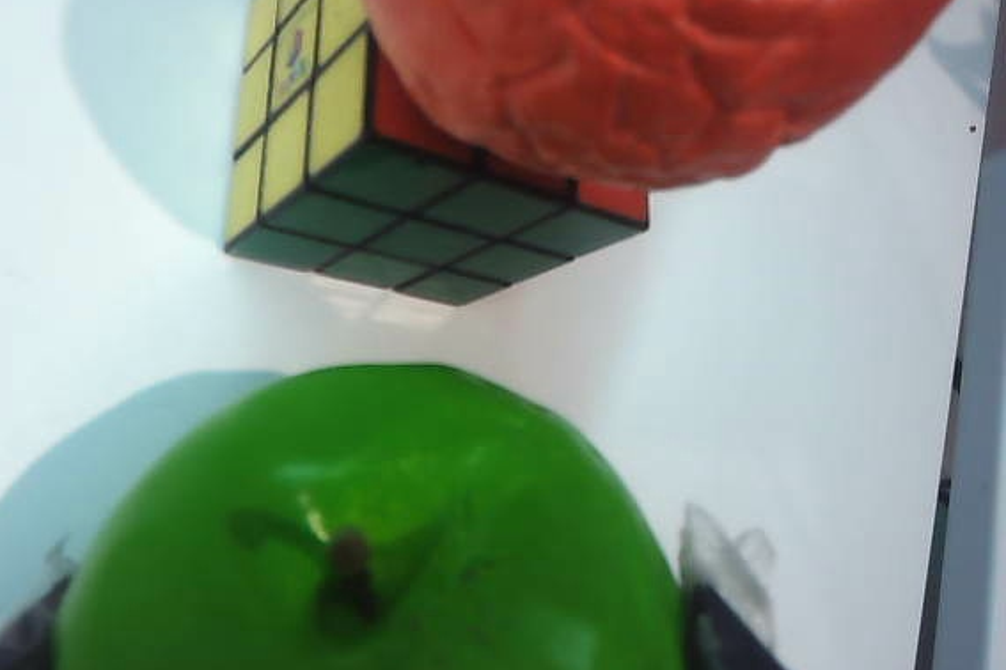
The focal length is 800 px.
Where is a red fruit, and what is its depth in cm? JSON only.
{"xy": [648, 25], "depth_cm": 7.3}
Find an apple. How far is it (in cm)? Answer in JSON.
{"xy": [377, 539], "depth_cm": 9.0}
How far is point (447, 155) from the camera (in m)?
0.12
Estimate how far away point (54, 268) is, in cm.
13.6
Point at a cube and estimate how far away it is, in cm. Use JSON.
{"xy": [350, 188], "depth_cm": 12.4}
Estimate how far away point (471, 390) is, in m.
0.11
